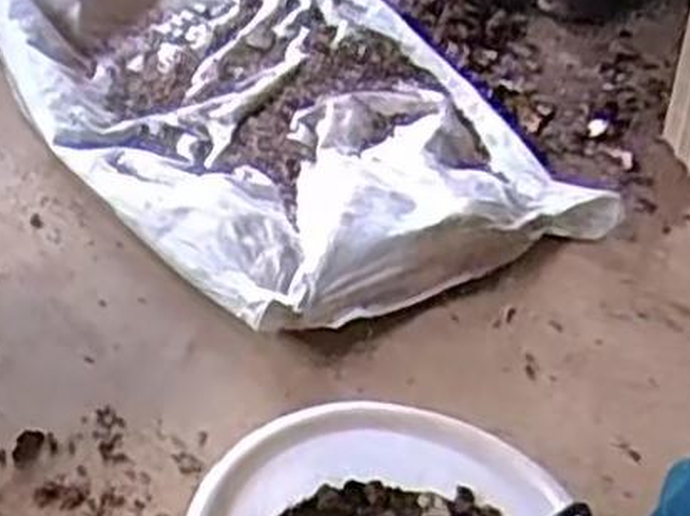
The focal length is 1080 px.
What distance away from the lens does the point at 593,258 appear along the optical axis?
1289 mm

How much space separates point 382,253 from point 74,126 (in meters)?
0.43

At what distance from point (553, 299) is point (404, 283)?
172mm

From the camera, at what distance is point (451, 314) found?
46.52 inches

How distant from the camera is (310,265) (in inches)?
45.89

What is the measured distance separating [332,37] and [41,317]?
643mm

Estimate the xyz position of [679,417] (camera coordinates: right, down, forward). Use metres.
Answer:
(0.325, 0.157, 1.106)

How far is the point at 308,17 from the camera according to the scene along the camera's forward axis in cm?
157.0

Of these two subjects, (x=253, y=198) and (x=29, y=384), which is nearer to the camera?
(x=29, y=384)

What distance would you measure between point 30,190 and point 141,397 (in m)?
0.35

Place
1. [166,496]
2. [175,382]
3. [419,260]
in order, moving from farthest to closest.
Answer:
1. [419,260]
2. [175,382]
3. [166,496]

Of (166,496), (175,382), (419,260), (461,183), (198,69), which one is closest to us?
(166,496)

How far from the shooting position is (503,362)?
1.14 meters

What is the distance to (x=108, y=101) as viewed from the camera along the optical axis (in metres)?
1.40

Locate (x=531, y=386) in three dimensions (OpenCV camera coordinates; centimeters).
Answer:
(18.6, 12.9, 112.0)

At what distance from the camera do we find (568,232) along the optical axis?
4.253 feet

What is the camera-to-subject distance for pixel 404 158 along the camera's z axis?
1.33 metres

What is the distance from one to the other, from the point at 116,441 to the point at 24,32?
661mm

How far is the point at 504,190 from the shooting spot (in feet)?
4.34

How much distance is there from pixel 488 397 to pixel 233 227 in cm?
31.9

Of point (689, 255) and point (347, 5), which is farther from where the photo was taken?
point (347, 5)

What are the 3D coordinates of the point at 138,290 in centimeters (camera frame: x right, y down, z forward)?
(-22.3, 3.6, 115.5)

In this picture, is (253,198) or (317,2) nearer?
(253,198)
